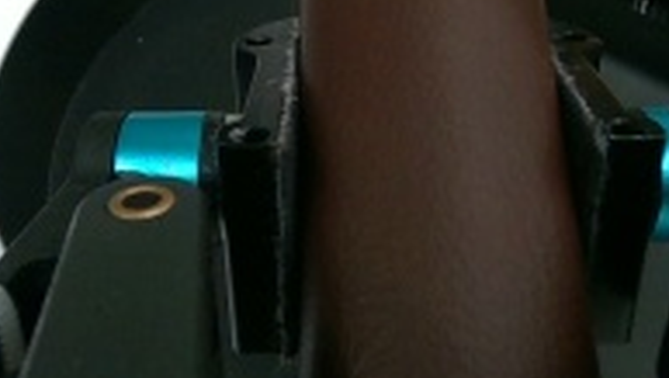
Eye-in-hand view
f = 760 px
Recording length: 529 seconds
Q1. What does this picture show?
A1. It is a close-up of a long brown, finely textured object between two black gripper pads, with shiny blue cylindrical parts at the sides.

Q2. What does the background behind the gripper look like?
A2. Mostly dark, with curved edges

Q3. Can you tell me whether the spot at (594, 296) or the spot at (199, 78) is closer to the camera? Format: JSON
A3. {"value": "spot at (594, 296)"}

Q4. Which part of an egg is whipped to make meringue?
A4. The egg white

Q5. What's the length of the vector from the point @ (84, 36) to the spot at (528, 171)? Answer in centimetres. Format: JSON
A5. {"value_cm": 15.0}

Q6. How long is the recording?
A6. The recording is 529 seconds long.

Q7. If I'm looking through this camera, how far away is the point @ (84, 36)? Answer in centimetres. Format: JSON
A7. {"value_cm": 20.2}

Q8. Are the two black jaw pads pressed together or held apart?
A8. They are held apart, one on either side.

